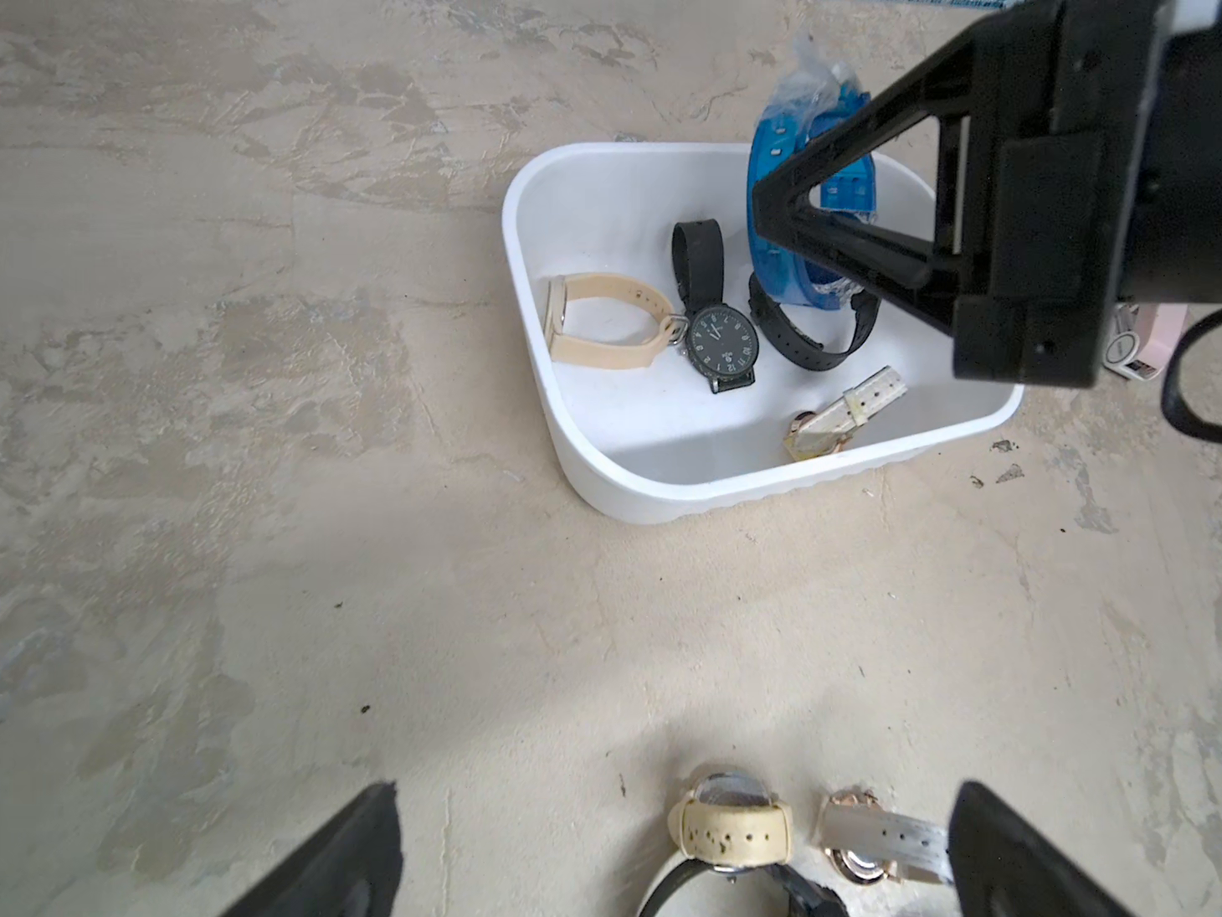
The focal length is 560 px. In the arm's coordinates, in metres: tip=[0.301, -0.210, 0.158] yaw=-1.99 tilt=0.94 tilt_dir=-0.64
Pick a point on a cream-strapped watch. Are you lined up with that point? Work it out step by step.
Cream-strapped watch: at (574, 350)
Spot straight below the gripper: (576, 786)
Error right in the picture ≈ -0.016 m
Error up in the picture ≈ 0.167 m
Picture right, in the arm's axes = (cos(yaw), sin(yaw)) = (cos(-1.99), sin(-1.99)) = (-0.407, -0.913)
Picture up, in the arm's axes = (-sin(yaw), cos(yaw)) = (0.913, -0.407)
Move = error right · picture right + error up · picture up = -0.016 · (-0.407, -0.913) + 0.167 · (0.913, -0.407) = (0.159, -0.053) m
New position = tip + move = (0.301, -0.210) + (0.159, -0.053) = (0.460, -0.263) m
Length of the move = √(0.159² + (-0.053)²) = 0.168 m
Lined up (within 0.02 m)? 0.168 ≥ 0.02, so no
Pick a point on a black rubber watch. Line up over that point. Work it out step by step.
Black rubber watch: at (719, 340)
Spot straight below the gripper: (576, 786)
Error right in the picture ≈ 0.059 m
Error up in the picture ≈ 0.199 m
Picture right, in the arm's axes = (cos(yaw), sin(yaw)) = (cos(-1.99), sin(-1.99)) = (-0.407, -0.913)
Picture up, in the arm's axes = (-sin(yaw), cos(yaw)) = (0.913, -0.407)
Move = error right · picture right + error up · picture up = 0.059 · (-0.407, -0.913) + 0.199 · (0.913, -0.407) = (0.158, -0.135) m
New position = tip + move = (0.301, -0.210) + (0.158, -0.135) = (0.459, -0.345) m
Length of the move = √(0.158² + (-0.135)²) = 0.208 m
Lined up before moving (within 0.02 m)? 0.208 ≥ 0.02, so no
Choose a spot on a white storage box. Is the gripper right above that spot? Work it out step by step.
White storage box: at (664, 448)
Spot straight below the gripper: (576, 786)
Error right in the picture ≈ 0.032 m
Error up in the picture ≈ 0.140 m
Picture right, in the arm's axes = (cos(yaw), sin(yaw)) = (cos(-1.99), sin(-1.99)) = (-0.407, -0.913)
Picture up, in the arm's axes = (-sin(yaw), cos(yaw)) = (0.913, -0.407)
Move = error right · picture right + error up · picture up = 0.032 · (-0.407, -0.913) + 0.140 · (0.913, -0.407) = (0.115, -0.086) m
New position = tip + move = (0.301, -0.210) + (0.115, -0.086) = (0.416, -0.296) m
Length of the move = √(0.115² + (-0.086)²) = 0.144 m
Lined up (within 0.02 m)? 0.144 ≥ 0.02, so no
